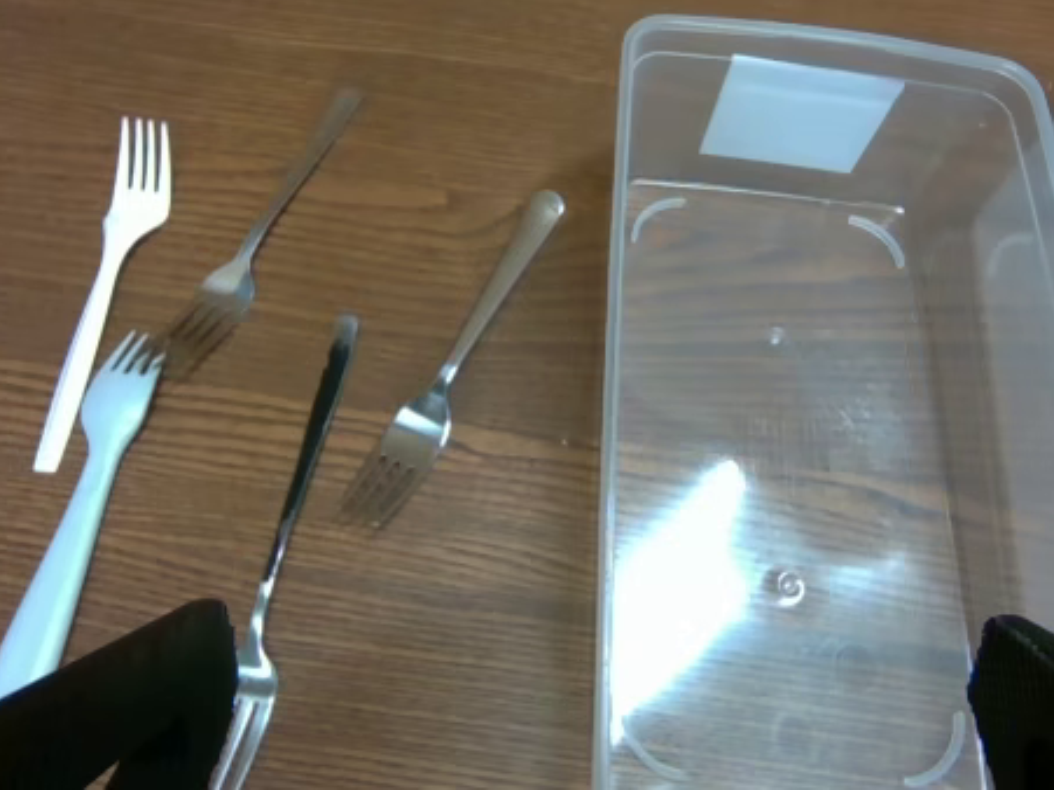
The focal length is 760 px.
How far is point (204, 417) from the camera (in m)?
0.328
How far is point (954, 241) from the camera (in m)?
0.410
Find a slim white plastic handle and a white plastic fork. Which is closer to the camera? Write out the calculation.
Slim white plastic handle: pixel (73, 382), depth ≈ 32.6 cm
White plastic fork: pixel (146, 174), depth ≈ 37.0 cm
Depths: 32.6 < 37.0
Closer: slim white plastic handle
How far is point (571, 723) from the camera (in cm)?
29.8
